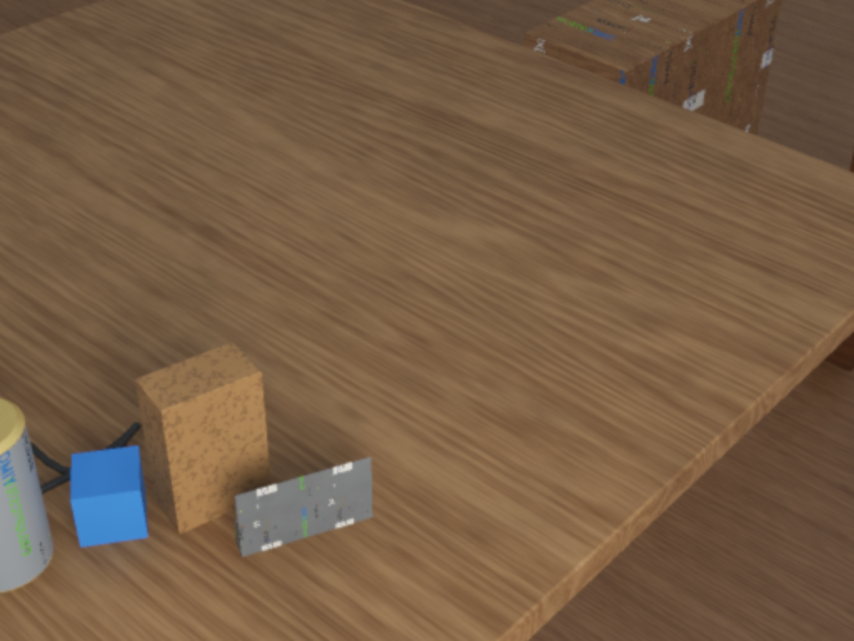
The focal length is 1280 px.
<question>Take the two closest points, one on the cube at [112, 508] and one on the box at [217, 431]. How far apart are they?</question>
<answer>0.2 in</answer>
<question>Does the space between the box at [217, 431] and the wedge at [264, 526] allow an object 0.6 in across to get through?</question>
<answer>Yes</answer>
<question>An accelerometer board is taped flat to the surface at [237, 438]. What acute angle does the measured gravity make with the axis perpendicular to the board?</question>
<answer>90 deg</answer>
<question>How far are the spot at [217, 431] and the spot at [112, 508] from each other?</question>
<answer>3.5 in</answer>
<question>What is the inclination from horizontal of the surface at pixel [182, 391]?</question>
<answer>1 deg</answer>
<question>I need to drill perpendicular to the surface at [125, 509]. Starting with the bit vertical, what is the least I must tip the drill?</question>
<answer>90 deg</answer>
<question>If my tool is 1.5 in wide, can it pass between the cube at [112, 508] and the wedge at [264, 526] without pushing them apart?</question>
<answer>Yes</answer>
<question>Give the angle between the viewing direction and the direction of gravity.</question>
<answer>53 deg</answer>
